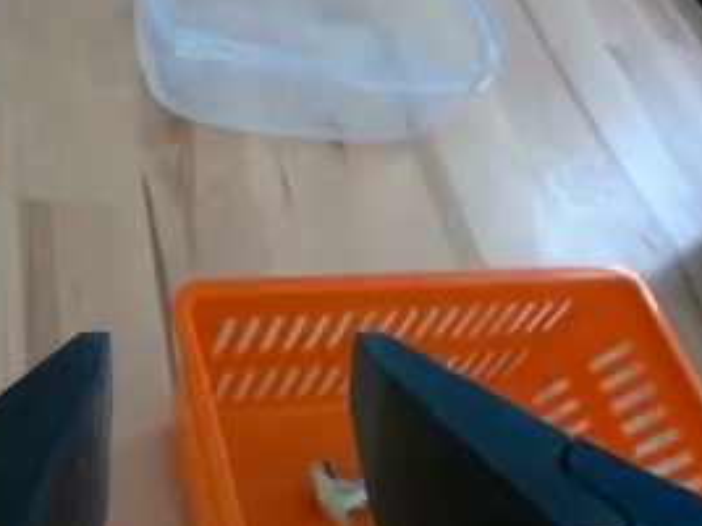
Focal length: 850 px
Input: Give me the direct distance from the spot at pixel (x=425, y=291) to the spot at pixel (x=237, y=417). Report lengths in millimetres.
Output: About 67 millimetres
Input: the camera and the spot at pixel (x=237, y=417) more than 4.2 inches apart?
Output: Yep
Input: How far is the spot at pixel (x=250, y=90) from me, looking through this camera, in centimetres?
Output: About 31.8 centimetres
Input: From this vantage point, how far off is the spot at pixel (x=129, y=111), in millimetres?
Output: About 310 millimetres
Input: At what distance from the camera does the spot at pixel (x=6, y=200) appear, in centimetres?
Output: About 26.5 centimetres
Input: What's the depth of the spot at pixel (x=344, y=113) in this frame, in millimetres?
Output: About 340 millimetres
